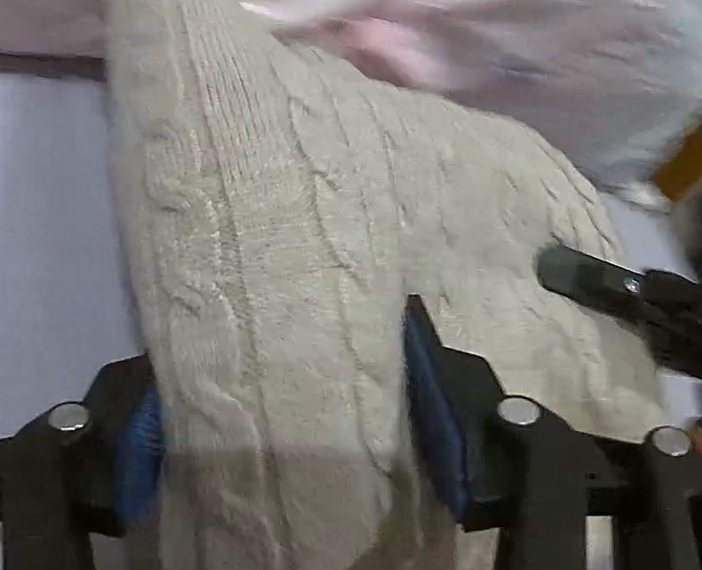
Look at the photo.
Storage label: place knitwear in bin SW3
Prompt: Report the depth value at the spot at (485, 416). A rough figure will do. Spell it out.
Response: nine centimetres

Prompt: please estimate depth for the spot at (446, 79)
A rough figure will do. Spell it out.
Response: thirty centimetres

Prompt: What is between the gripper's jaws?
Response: A piece of cream cable-knit fabric is between the jaws.

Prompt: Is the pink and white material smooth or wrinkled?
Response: It looks wrinkled.

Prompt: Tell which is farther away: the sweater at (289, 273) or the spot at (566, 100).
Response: the spot at (566, 100)

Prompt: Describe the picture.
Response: Black gripper jaws with blue inner pads are around a cream cable-knit garment on a pale surface, with crumpled pink and white material behind it and another dark gripper-like part at the right.

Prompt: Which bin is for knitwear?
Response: Bin SW3

